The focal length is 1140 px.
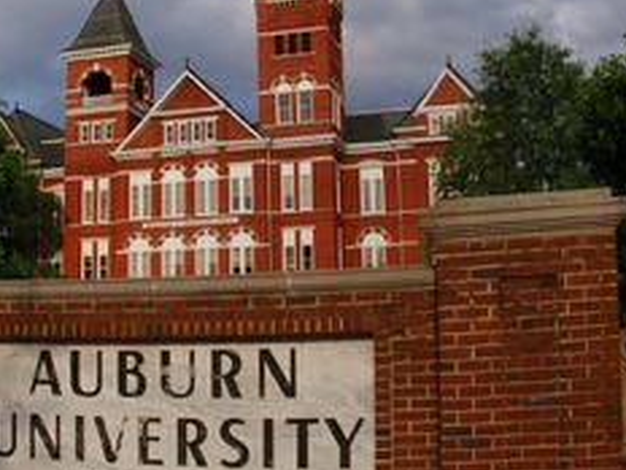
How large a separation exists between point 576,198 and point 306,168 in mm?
52468

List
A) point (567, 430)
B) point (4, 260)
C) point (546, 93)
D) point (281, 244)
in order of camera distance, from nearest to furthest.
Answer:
point (567, 430) → point (4, 260) → point (546, 93) → point (281, 244)

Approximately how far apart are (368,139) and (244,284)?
179 ft

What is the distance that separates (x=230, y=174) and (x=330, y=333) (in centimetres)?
5252

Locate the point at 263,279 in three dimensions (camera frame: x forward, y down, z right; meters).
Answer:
(6.68, 0.26, -0.29)

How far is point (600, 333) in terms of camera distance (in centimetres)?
622

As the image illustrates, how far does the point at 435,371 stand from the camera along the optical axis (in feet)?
21.0

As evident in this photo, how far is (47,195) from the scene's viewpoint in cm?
3650

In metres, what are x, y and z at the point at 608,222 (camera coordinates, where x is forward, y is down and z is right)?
(6.24, -0.07, 1.56)

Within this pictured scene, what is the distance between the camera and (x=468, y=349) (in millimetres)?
6285

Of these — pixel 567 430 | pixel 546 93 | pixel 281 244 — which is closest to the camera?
pixel 567 430

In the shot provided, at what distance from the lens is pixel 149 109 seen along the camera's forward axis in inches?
2502

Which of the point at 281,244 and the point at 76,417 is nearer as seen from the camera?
the point at 76,417

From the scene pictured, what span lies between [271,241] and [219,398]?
51.2 meters

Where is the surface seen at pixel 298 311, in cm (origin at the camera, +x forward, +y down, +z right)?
(668, 45, -9)

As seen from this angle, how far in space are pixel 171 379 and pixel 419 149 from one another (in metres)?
52.1

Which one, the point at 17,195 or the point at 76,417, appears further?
the point at 17,195

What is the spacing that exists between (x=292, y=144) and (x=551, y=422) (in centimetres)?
5290

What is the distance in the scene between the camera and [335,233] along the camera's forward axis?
58206mm

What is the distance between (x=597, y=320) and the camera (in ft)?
20.4

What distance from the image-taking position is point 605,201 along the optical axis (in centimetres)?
621

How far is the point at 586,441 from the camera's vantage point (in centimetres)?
622

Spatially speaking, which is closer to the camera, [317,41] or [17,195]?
[17,195]
